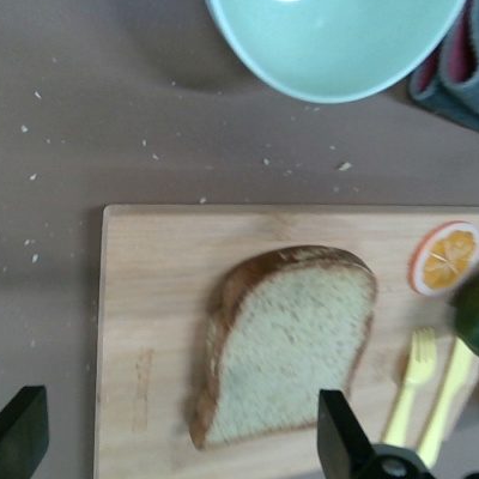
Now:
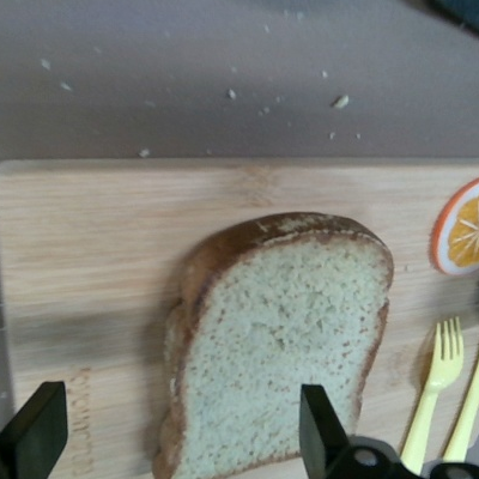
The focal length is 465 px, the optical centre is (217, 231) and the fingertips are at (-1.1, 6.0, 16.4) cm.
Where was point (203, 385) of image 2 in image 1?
[234, 367]
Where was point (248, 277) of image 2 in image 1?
[271, 291]
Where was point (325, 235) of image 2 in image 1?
[327, 263]
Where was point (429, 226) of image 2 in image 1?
[407, 258]
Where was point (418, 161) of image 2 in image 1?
[401, 209]
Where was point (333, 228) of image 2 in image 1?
[333, 258]
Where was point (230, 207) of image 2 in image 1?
[260, 241]
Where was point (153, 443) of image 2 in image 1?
[192, 410]
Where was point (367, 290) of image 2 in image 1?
[357, 304]
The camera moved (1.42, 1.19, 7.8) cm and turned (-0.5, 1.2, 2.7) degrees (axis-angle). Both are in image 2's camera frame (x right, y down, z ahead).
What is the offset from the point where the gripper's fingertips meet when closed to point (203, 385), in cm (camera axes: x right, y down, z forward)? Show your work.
Match in image 1: (234, 367)
Lens distortion: small
Corrected for the turn = (234, 367) rotated by (0.5, -1.2, -2.7) degrees = (230, 362)
Shift in x = 230 - 203 = 27 px
Pixels from centre = 230 - 217 = 13 px
Depth = (focal length · move right - pixels from centre · move ahead) / shift = (465 · 1.42 - 13 · 7.8) / 27 = (660.3 - 101.4) / 27 = 558.9 / 27 = 20.7 cm
Right of the camera = (x - centre x) · depth / focal length = (203 - 217) · 20.7 / 465 = -0.6 cm
Down from the camera = (y - centre y) · depth / focal length = (385 - 231) · 20.7 / 465 = 6.9 cm
Offset = (right, down, depth) - fingertips = (-0.6, 6.9, 20.7) - (-1.1, 6.0, 16.4) = (0.5, 0.9, 4.3) cm
Between the fingers? no
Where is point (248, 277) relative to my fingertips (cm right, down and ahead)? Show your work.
Match in image 1: (271, 291)
Lens distortion: small
Corrected for the turn = (271, 291) rotated by (0.5, -1.2, -2.7) degrees = (264, 284)
Shift in x = 264 - 248 = 16 px
Pixels from centre = 264 - 217 = 47 px
Depth = (focal length · move right - pixels from centre · move ahead) / shift = (465 · 1.42 - 47 · 7.8) / 16 = (660.3 - 366.6) / 16 = 293.7 / 16 = 18.4 cm
Right of the camera = (x - centre x) · depth / focal length = (248 - 217) · 18.4 / 465 = 1.2 cm
Down from the camera = (y - centre y) · depth / focal length = (277 - 231) · 18.4 / 465 = 1.8 cm
Offset = (right, down, depth) - fingertips = (1.2, 1.8, 18.4) - (-1.1, 6.0, 16.4) = (2.3, -4.2, 2.0) cm
Between the fingers? no
